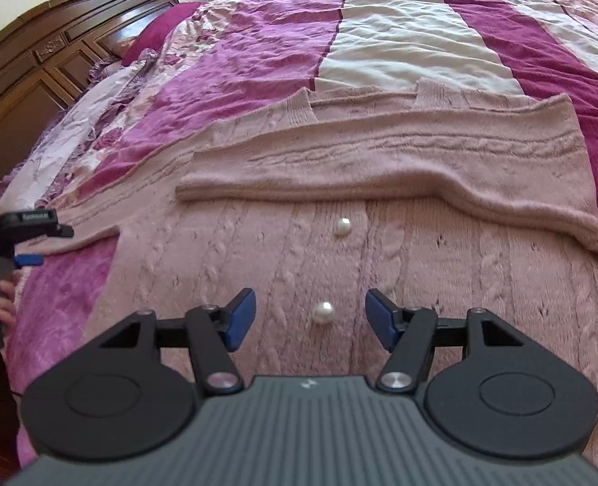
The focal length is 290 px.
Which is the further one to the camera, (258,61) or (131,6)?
(131,6)

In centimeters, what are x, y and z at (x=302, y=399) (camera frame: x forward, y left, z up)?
(5.3, 0.0, -3.1)

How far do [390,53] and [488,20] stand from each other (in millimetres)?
301

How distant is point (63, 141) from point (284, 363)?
0.82 meters

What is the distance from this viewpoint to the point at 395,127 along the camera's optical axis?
26.1 centimetres

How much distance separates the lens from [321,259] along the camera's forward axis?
201 millimetres

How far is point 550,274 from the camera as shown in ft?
0.45

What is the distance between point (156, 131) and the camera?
18.76 inches

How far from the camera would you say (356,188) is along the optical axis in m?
0.22

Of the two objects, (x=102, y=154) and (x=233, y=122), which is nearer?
(x=233, y=122)

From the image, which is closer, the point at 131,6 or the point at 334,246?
the point at 334,246

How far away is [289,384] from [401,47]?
19.59 inches

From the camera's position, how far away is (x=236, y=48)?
2.164 feet

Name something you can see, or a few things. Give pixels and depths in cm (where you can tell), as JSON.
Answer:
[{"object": "bedspread", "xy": [265, 56], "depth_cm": 52.9}, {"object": "pink cable-knit cardigan", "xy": [385, 264]}, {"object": "carved dark wooden headboard", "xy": [46, 65]}]

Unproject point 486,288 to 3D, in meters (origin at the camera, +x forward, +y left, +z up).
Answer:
(0.150, -0.111, -0.029)

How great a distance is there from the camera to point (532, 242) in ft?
0.51

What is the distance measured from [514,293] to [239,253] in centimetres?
19.8

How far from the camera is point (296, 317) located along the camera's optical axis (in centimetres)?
18.2
